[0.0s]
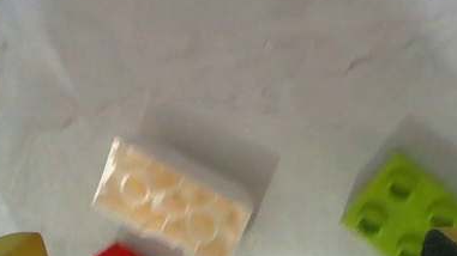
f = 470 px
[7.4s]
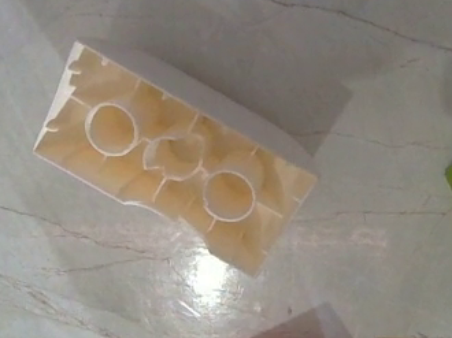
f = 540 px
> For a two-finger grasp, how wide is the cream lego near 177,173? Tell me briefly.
Approximately 3.4 cm.
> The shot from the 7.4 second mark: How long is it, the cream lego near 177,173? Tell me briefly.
About 6.3 cm.
